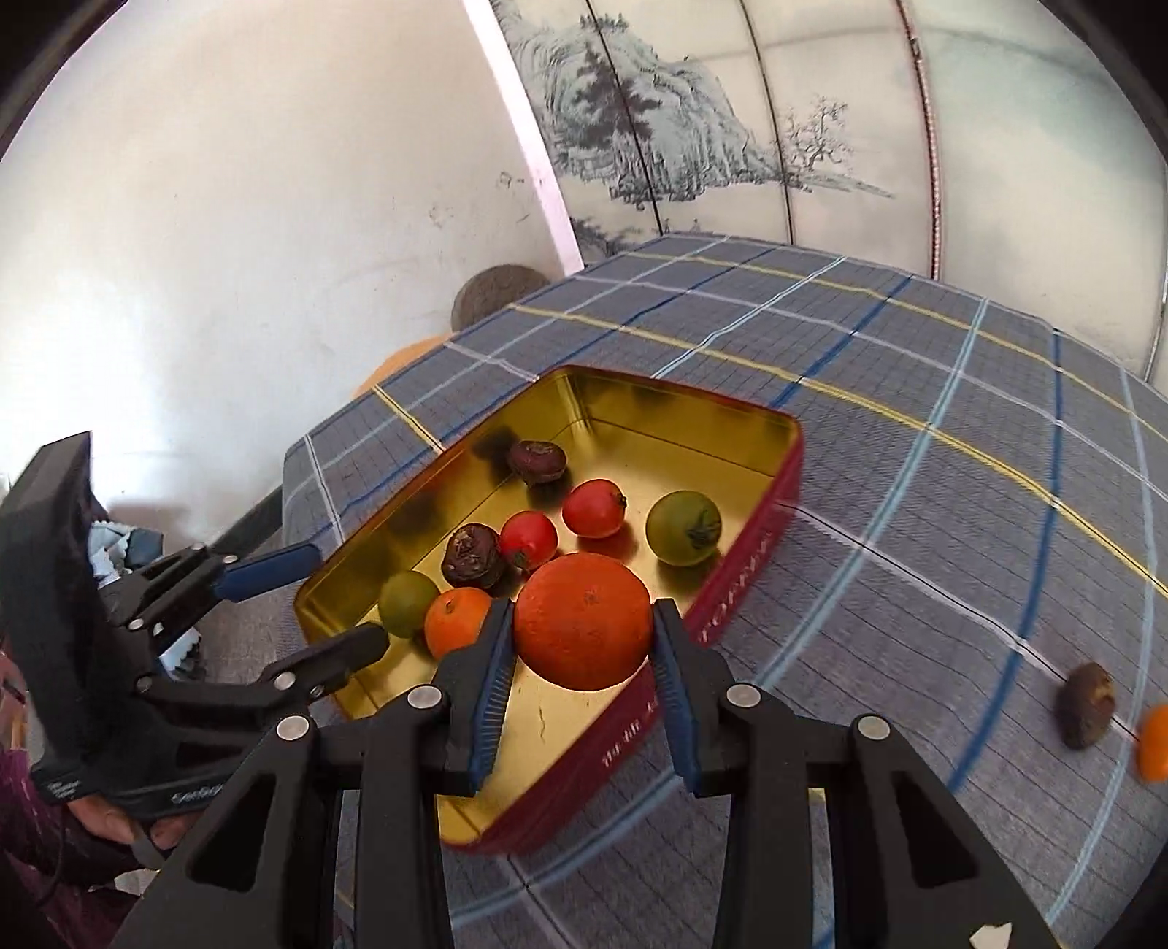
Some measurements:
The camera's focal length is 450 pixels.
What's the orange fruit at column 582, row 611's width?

3.3 cm.

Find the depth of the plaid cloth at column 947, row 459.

20.7 cm.

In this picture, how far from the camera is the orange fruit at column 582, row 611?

10.1 cm.

